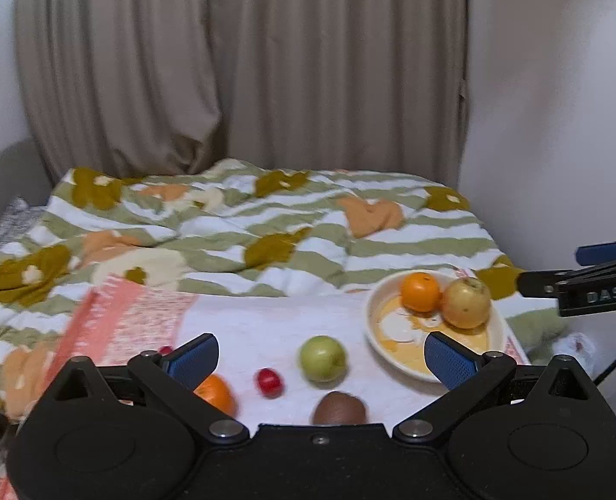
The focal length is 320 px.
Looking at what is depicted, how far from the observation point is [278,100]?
4.394 feet

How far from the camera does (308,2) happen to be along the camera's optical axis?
1.057 metres

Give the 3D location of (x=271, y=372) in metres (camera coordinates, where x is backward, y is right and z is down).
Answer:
(-0.342, -0.041, 0.136)

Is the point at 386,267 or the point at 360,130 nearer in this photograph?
the point at 386,267

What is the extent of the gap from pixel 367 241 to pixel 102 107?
1.297 meters

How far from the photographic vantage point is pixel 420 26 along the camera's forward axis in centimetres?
110.6

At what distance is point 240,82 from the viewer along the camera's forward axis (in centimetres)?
123.1

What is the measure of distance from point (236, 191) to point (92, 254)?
1.867ft

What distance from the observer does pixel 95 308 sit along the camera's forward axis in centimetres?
43.8

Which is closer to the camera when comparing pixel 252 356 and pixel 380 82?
pixel 252 356

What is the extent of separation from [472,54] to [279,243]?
1.163 meters

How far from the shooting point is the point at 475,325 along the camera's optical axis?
0.382 meters

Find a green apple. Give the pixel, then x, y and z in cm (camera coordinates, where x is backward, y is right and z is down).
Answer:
(323, 358), at (-33.5, 1.6, 11.7)

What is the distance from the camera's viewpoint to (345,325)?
42.9cm

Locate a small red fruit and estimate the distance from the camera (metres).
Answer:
(269, 382), 0.333 metres

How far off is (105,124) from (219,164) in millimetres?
602

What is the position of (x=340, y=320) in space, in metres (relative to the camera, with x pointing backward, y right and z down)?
(-0.436, 0.045, 0.097)

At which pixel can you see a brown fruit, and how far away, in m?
[340,408], 0.286 m

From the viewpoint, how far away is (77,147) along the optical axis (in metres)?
1.254

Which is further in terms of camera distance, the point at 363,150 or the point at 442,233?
the point at 363,150
